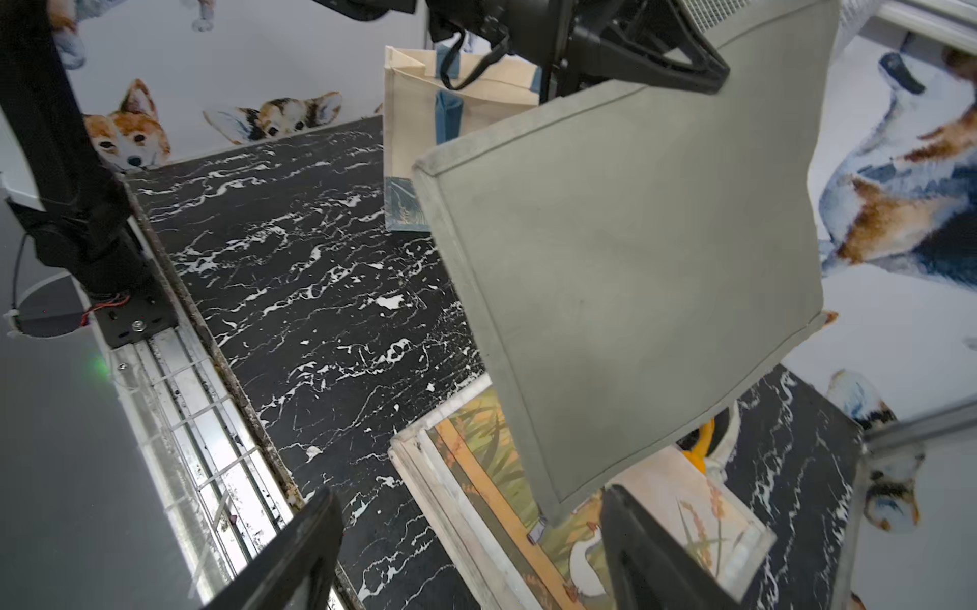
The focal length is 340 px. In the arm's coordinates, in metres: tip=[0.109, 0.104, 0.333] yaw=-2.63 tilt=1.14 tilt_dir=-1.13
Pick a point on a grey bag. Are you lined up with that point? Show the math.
Grey bag: at (619, 214)
Going straight down, the gripper lands at: (423, 575)
Offset right in the image ~ 0.086 m
Offset up in the image ~ 0.150 m
Image right, in the arm's axes = (cos(yaw), sin(yaw)) = (cos(-2.63), sin(-2.63)) = (-0.872, -0.490)
Image up, in the arm's axes = (-sin(yaw), cos(yaw)) = (0.490, -0.872)
Move = offset right * image right + offset up * image up = 0.086 * (-0.872, -0.490) + 0.150 * (0.490, -0.872) = (-0.001, -0.173) m
Goal = tip + move = (0.109, 0.104) + (-0.001, -0.173) = (0.108, -0.069) m
Distance to move = sqrt((-0.001)**2 + (-0.173)**2) = 0.173 m
Lined up (within 0.02 m)? 0.173 >= 0.02, so no
